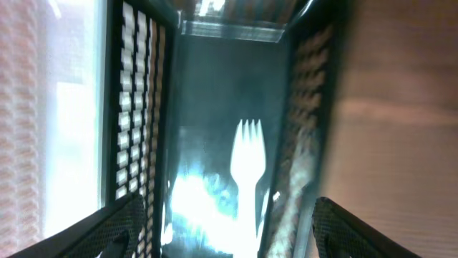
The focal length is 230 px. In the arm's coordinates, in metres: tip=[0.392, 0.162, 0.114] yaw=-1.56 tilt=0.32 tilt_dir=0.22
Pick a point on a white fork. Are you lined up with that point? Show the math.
White fork: pixel (248, 153)
Going straight down, the gripper lands at: (236, 150)
Offset right in the picture ~ 0.012 m
Offset up in the picture ~ -0.001 m
Picture right, in the arm's axes = (cos(yaw), sin(yaw)) = (cos(-1.56), sin(-1.56)) = (0.011, -1.000)
Picture up, in the arm's axes = (-sin(yaw), cos(yaw)) = (1.000, 0.011)
Move = offset right * picture right + offset up * picture up = 0.012 * (0.011, -1.000) + (-0.001) * (1.000, 0.011) = (-0.001, -0.012) m
New position = tip + move = (0.392, 0.162) + (-0.001, -0.012) = (0.391, 0.150) m
Length of the move = sqrt((-0.001)**2 + (-0.012)**2) = 0.012 m
Lined up (within 0.02 m)? 0.012 < 0.02, so yes
